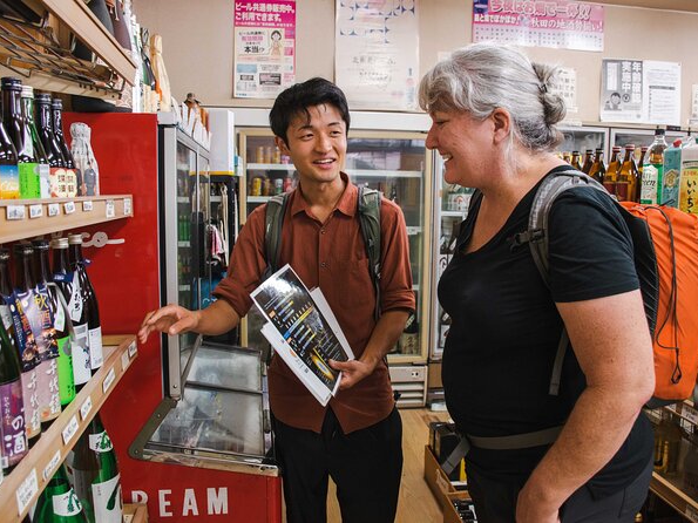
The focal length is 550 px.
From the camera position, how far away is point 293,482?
6.03 ft

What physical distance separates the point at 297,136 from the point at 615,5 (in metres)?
4.20

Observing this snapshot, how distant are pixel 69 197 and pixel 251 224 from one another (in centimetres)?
77

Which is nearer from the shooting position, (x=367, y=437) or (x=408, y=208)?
(x=367, y=437)

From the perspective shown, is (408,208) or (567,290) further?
(408,208)

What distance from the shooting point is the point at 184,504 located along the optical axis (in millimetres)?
1817

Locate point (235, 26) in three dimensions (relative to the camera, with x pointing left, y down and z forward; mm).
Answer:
(895, -1850, 4307)

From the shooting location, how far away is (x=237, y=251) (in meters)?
1.91

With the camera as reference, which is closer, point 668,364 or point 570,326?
point 570,326

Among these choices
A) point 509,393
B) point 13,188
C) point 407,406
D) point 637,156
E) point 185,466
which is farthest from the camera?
point 407,406

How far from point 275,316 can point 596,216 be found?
0.86 metres

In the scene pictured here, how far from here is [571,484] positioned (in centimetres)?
108

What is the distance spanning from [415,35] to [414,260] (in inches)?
73.4

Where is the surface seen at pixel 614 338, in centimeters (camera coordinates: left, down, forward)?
(-48, 14, 99)

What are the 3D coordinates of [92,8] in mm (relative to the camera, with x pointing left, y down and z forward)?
(718, -707, 1530)

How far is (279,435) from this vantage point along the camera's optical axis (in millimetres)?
1853

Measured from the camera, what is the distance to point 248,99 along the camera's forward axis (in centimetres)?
434

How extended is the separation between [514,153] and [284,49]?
3.57m

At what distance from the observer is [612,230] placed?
3.40 ft

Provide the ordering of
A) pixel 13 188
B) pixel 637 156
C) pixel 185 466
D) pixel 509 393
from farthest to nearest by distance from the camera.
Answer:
pixel 637 156
pixel 185 466
pixel 509 393
pixel 13 188

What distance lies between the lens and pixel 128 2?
2031 mm

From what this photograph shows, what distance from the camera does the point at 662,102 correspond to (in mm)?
4854

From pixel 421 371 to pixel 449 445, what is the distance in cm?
140
